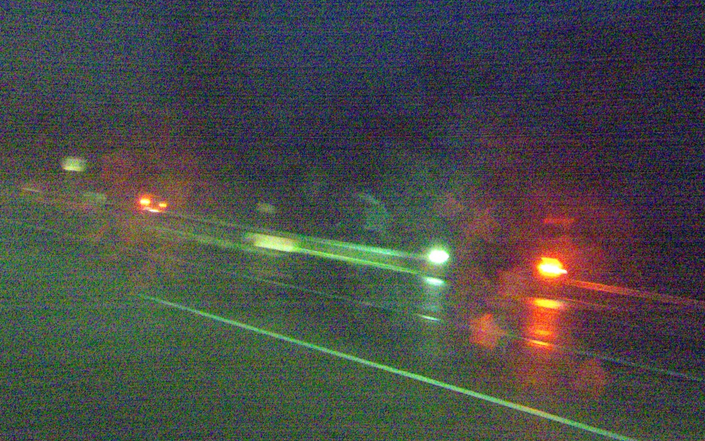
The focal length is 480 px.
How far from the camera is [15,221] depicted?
1540 cm

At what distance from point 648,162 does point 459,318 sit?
7.65m

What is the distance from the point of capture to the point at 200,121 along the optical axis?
52866 mm

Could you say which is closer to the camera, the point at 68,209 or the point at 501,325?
the point at 501,325

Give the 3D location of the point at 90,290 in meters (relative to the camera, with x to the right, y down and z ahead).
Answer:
(-4.00, 1.03, 7.07)

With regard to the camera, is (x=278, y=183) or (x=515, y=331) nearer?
(x=515, y=331)

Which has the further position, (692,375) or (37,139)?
(37,139)

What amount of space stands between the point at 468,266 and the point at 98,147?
2090cm

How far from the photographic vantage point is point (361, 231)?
42823 mm

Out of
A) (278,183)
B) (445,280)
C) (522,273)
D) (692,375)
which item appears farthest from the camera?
(278,183)

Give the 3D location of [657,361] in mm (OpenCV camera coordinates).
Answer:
(4552, 2038, 7722)

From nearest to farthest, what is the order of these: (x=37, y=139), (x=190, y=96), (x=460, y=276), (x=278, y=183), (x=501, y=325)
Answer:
(x=501, y=325), (x=460, y=276), (x=37, y=139), (x=278, y=183), (x=190, y=96)

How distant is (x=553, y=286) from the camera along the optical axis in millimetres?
18594

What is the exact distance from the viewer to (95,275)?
832cm

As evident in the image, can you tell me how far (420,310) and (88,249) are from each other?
822cm

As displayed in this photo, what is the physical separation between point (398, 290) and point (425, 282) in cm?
336

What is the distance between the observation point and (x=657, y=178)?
1.76 metres

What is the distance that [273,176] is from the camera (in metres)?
37.1

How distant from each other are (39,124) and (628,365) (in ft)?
91.6

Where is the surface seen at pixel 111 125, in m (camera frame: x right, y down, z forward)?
(-13.76, -5.22, 26.54)

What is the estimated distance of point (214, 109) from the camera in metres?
53.4

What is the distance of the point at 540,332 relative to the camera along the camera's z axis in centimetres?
845

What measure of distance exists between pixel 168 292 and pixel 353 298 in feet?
12.3
